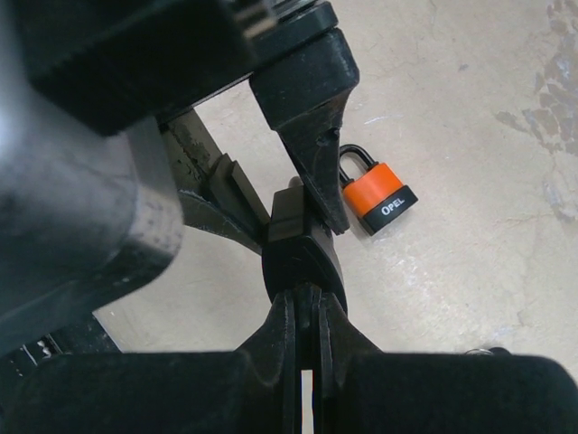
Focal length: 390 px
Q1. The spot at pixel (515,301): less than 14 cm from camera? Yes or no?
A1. no

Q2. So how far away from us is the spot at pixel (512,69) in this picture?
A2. about 35.8 cm

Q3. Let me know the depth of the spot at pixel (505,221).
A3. about 32.7 cm

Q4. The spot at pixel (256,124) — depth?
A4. about 32.1 cm

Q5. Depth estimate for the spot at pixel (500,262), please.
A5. about 31.9 cm

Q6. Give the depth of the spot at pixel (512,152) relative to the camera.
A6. about 34.1 cm

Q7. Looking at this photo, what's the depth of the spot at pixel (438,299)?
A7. about 30.8 cm

